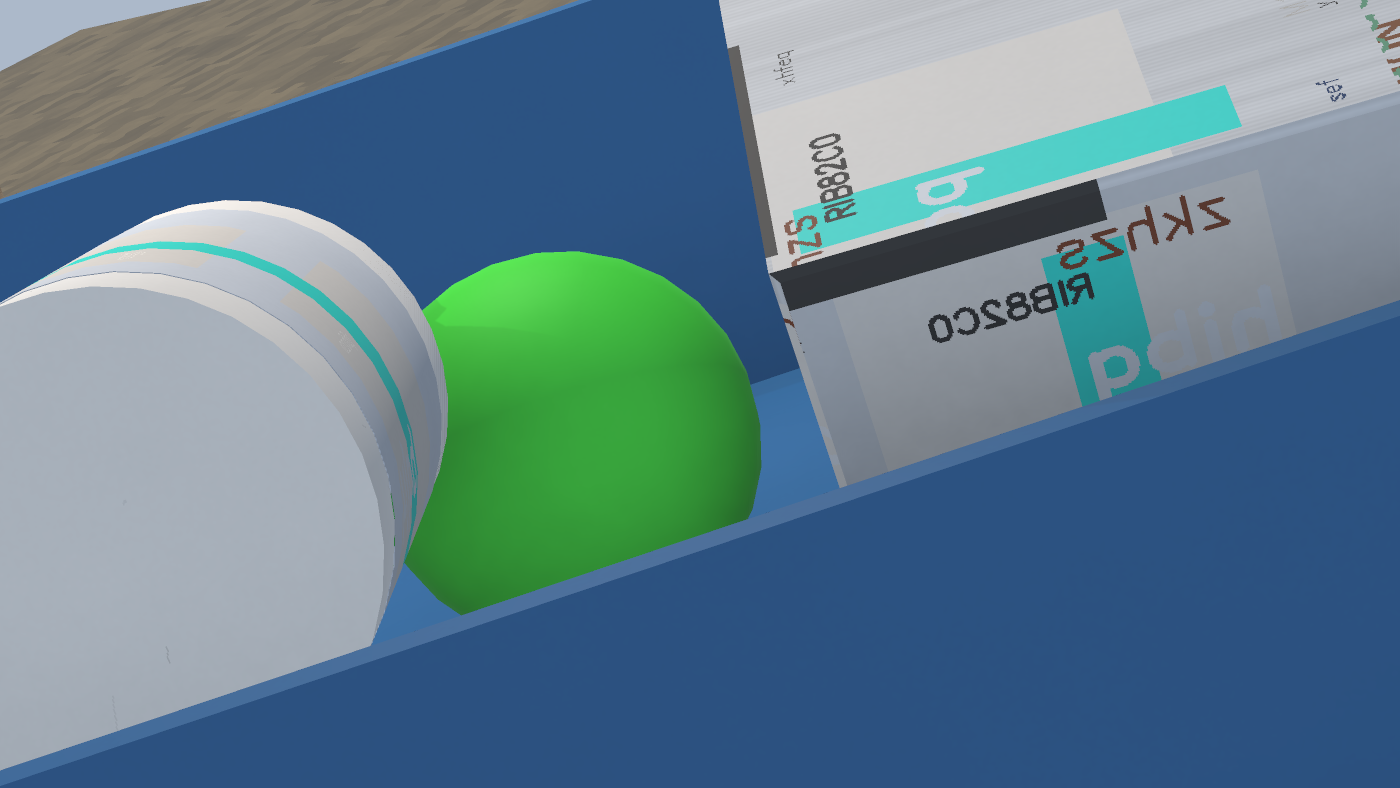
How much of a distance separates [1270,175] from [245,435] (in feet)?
0.352

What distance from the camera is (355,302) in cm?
42.7

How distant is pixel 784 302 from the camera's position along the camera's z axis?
0.328 meters

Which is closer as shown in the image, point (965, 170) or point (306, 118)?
point (965, 170)

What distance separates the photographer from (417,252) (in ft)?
2.024

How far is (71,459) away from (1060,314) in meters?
0.103

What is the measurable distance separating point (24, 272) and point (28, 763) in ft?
0.972

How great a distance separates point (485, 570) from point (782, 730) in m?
0.181

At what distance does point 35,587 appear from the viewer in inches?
14.43

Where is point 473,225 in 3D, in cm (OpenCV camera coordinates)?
(-3.8, -2.9, 61.6)

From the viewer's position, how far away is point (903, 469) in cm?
32.4

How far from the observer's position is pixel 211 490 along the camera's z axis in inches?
14.39

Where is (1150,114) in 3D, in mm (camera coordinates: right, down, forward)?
(41, -25, 330)

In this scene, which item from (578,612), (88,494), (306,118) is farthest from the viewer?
(306,118)

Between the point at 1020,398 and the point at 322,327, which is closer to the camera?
the point at 1020,398

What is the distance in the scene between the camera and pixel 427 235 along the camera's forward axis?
2.021 feet

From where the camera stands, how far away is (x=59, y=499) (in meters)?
0.365

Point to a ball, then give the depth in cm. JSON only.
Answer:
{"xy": [578, 426], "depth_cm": 49.7}
